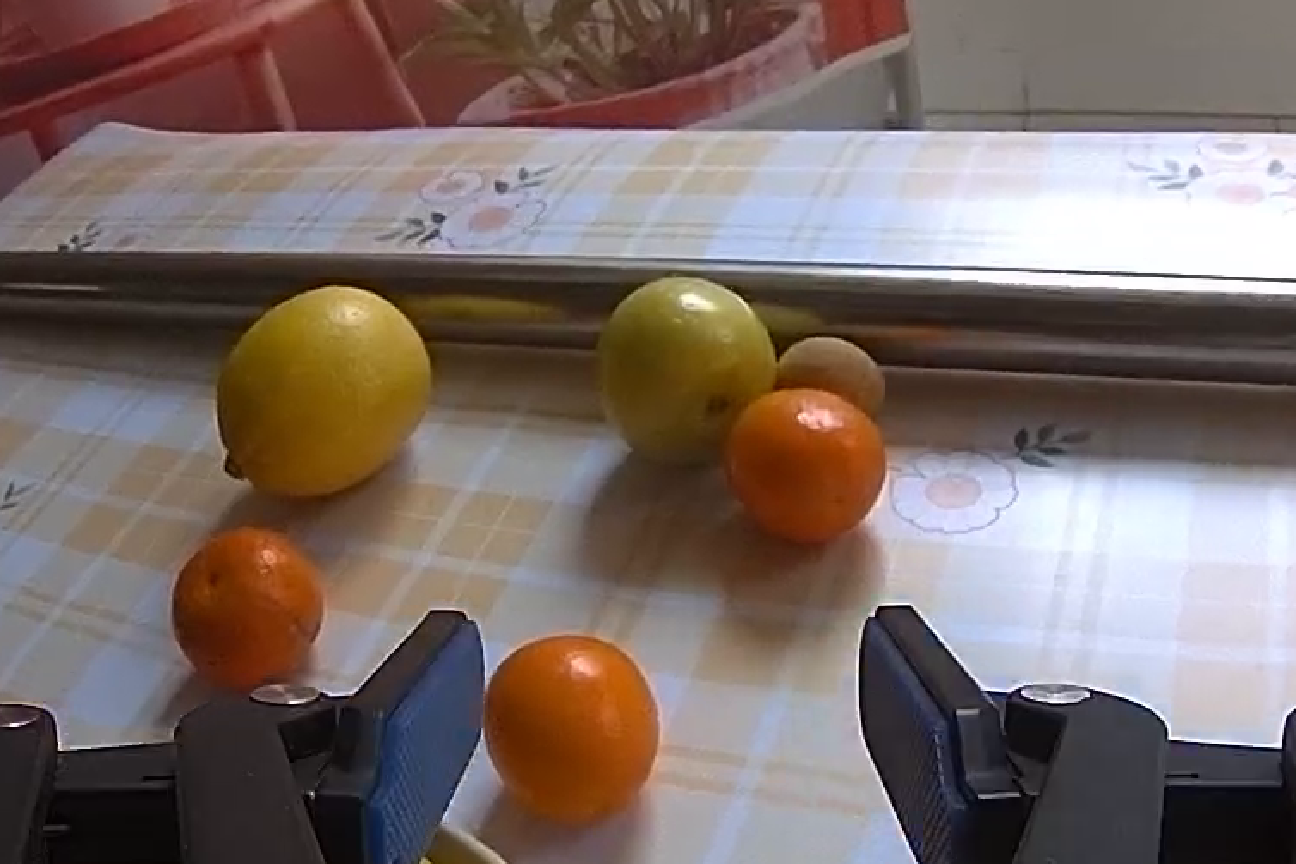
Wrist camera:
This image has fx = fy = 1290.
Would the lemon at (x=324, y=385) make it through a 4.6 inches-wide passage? yes
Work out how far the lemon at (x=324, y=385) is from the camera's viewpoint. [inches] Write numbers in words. thirteen inches
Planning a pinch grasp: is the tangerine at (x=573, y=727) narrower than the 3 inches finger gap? yes
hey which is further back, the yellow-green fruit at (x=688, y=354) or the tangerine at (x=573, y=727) the yellow-green fruit
